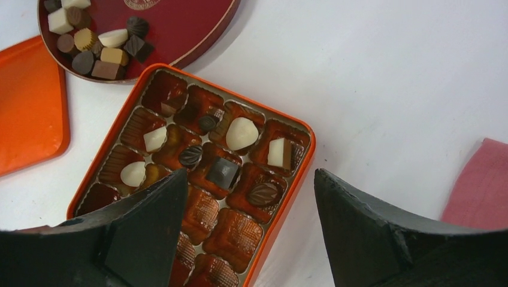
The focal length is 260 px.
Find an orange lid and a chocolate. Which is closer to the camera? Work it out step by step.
Orange lid: at (34, 113), depth ≈ 34.8 cm
Chocolate: at (224, 170), depth ≈ 24.7 cm
Comparison: 24.7 < 34.8
Closer: chocolate
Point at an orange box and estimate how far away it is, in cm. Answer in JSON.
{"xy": [232, 228], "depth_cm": 24.6}
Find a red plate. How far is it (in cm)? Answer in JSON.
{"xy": [189, 22], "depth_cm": 32.1}
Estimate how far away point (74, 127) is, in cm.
33.3
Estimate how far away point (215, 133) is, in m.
0.248
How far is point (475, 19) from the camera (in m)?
0.253
